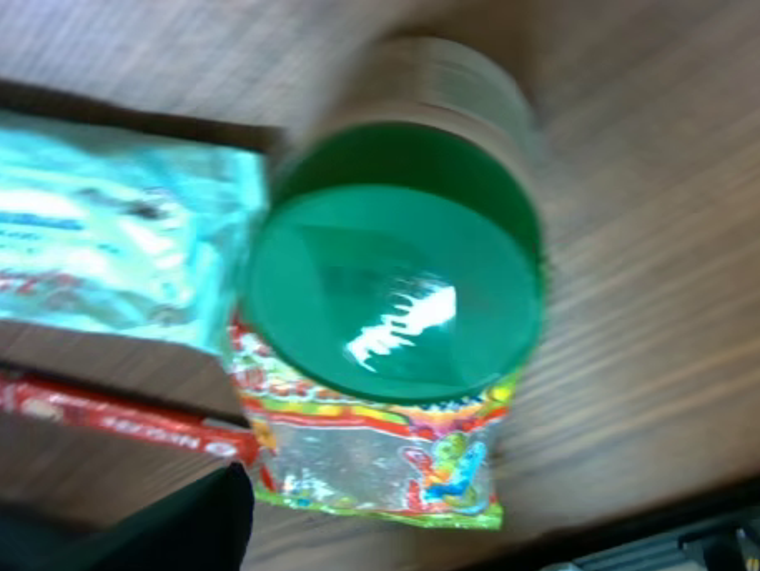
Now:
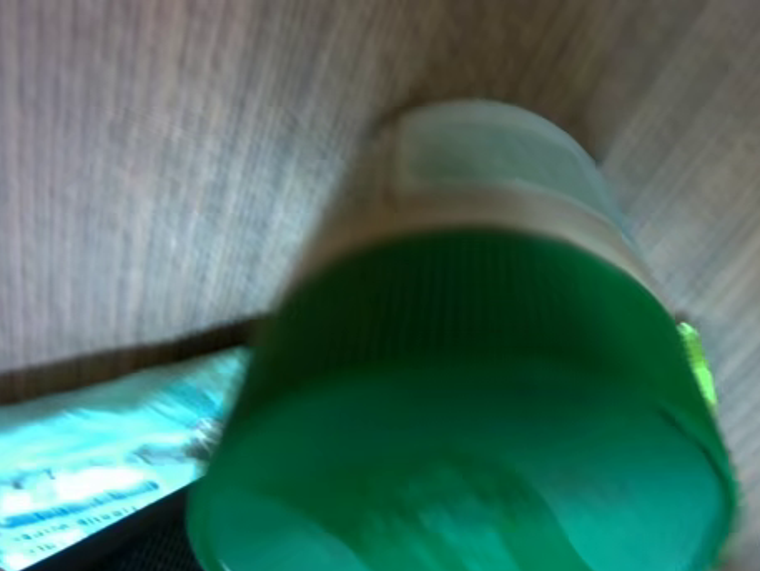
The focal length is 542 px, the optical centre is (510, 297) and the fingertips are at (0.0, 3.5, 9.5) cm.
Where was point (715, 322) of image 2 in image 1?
[563, 272]
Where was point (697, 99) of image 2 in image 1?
[614, 117]
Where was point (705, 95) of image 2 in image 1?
[620, 117]
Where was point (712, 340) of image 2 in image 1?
[555, 285]
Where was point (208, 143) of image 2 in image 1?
out of view
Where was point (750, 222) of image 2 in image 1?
[612, 213]
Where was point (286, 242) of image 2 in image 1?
[285, 80]
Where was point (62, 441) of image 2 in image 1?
[12, 155]
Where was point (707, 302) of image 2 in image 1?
[564, 255]
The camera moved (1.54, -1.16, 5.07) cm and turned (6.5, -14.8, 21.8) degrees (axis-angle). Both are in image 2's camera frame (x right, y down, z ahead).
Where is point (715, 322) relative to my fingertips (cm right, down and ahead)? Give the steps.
Same point in image 1: (563, 272)
Lens distortion: small
Without the rotation = (563, 272) rotated by (-6.5, 14.8, -21.8) degrees = (706, 286)
Disparity in y = 286 − 322 = -36 px
Pixels from centre = 286 − 297 = -11 px
Depth = (focal length × move down − pixels from centre × move ahead) / disparity = (542 × (-1.16) − (-11) × 5.07) / (-36) = (-628.72 − (-55.77)) / (-36) = -572.95 / (-36) = 15.9 cm
Right of the camera = (x − centre x) × depth / focal length = (715 − 510) × 15.9 / 542 = 6.0 cm
Down from the camera = (y − centre y) × depth / focal length = (322 − 297) × 15.9 / 542 = 0.7 cm
Offset = (right, down, depth) − fingertips = (6.0, 0.7, 15.9) − (0.0, 3.5, 9.5) = (6.0, -2.8, 6.4) cm
Between the fingers? no
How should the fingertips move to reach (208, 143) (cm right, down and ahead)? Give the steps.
Same point in image 1: out of view, so can't triangulate
Depth ≈ 12.0 cm
Right of the camera = (x − centre x) × depth / focal length = (208 − 510) × 12.0 / 542 = -6.7 cm
Down from the camera = (y − centre y) × depth / focal length = (143 − 297) × 12.0 / 542 = -3.4 cm
Offset = (right, down, depth) − fingertips = (-6.7, -3.4, 12.0) − (0.0, 3.5, 9.5) = (-6.7, -6.9, 2.5) cm
Between the fingers? no
